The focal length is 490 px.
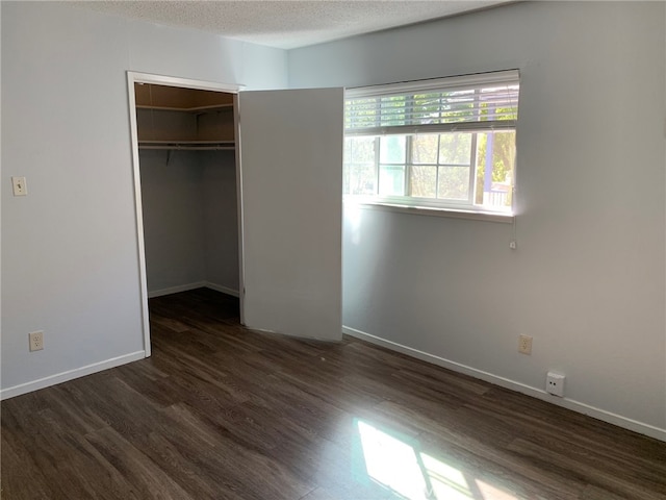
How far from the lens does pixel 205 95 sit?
4852 mm

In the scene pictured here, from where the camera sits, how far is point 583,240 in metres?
2.67

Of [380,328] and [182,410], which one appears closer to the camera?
[182,410]

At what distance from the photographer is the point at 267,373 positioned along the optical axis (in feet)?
10.8

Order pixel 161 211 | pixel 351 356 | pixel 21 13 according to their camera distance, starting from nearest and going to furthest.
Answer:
pixel 21 13 → pixel 351 356 → pixel 161 211

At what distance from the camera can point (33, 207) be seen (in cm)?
292

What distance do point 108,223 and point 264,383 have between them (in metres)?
1.50

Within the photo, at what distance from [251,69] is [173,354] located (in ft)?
7.64

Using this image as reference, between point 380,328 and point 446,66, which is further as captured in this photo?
point 380,328

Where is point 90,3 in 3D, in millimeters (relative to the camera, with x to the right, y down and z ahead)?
(-1441, -1459, 2885)

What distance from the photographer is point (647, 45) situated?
235 cm

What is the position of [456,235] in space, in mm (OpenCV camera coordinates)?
(811, -92, 3201)

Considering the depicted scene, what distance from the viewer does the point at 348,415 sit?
9.09 ft

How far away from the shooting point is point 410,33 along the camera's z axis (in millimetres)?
3307

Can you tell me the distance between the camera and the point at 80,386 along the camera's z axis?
3107 millimetres

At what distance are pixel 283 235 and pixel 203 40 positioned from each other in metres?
1.57

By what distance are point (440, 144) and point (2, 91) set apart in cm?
266

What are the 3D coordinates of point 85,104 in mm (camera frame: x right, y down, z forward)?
(-1561, -917, 3072)

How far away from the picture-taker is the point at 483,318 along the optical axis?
3.16 metres

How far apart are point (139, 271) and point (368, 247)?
1.69 metres

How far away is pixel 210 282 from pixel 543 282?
143 inches

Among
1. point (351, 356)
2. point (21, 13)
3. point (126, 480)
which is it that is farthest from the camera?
point (351, 356)

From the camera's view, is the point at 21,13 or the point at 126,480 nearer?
the point at 126,480
